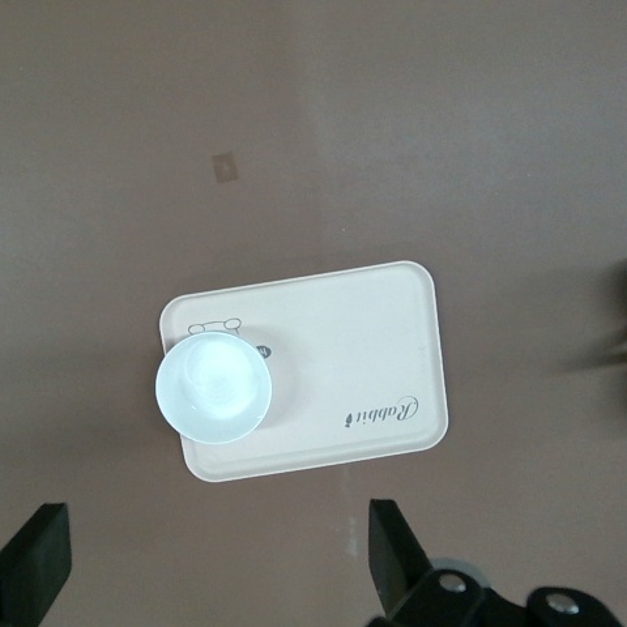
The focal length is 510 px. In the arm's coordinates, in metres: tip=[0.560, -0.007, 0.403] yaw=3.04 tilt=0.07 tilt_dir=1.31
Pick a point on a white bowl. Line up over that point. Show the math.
White bowl: pixel (213, 378)
Where the gripper would land: (248, 317)
Error right in the picture ≈ -0.040 m
Error up in the picture ≈ -0.064 m
Picture right, in the arm's axes = (cos(yaw), sin(yaw)) = (cos(3.04), sin(3.04)) = (-0.995, 0.101)
Picture up, in the arm's axes = (-sin(yaw), cos(yaw)) = (-0.101, -0.995)
Move = error right * picture right + error up * picture up = -0.040 * (-0.995, 0.101) + (-0.064) * (-0.101, -0.995) = (0.046, 0.060) m
New position = tip + move = (0.560, -0.007) + (0.046, 0.060) = (0.606, 0.053) m
Distance to move = sqrt(0.046^2 + 0.060^2) = 0.076 m
Lined up already (within 0.02 m)? 0.076 >= 0.02, so no
